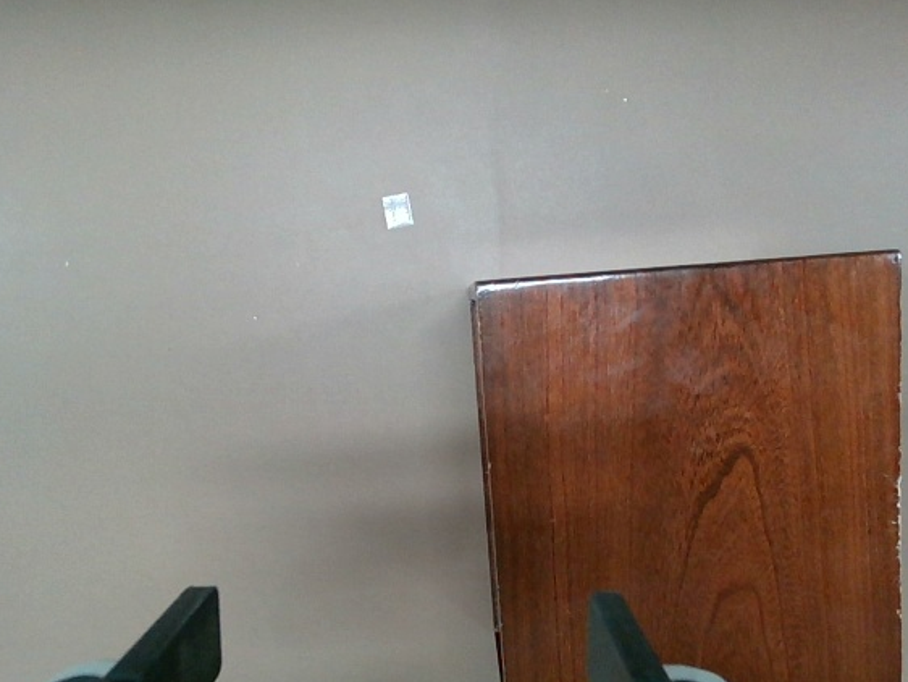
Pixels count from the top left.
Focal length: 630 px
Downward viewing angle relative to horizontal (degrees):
86
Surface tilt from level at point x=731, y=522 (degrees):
0
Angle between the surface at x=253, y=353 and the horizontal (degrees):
0
